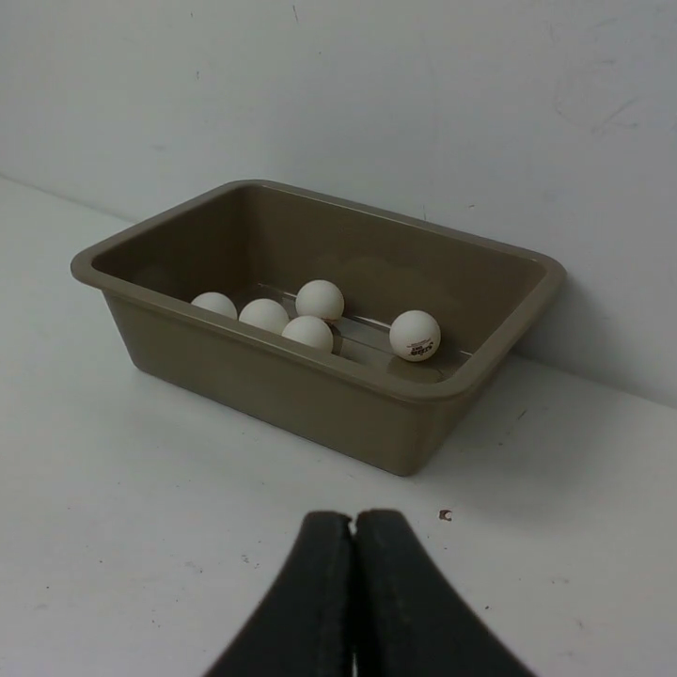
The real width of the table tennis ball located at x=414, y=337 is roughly 3.9 cm.
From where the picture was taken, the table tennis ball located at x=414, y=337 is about 65.9 cm away.
